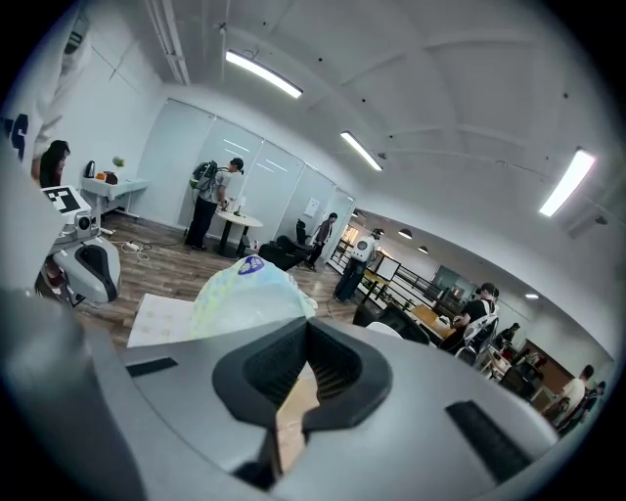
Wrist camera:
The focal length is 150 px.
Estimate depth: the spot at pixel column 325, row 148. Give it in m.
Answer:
3.26 m.
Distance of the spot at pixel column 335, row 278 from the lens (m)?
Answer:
4.02 m.
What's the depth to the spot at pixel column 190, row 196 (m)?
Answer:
2.36 m.
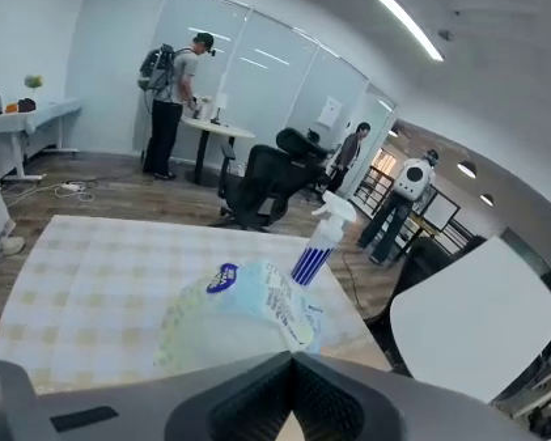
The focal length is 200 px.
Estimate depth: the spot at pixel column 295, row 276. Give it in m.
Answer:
0.49 m.
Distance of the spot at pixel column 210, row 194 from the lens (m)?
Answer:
2.44 m.
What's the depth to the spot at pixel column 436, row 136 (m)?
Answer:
2.88 m.
